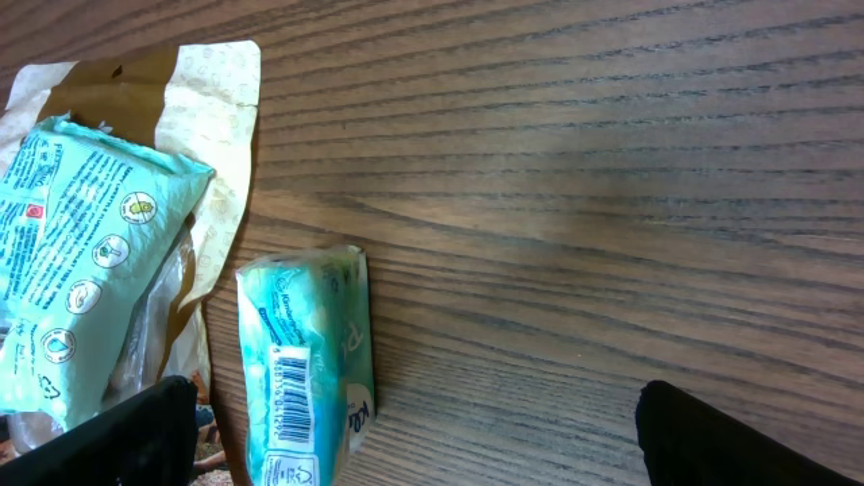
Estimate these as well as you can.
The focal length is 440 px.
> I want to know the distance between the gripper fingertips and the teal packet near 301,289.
0.055 m.
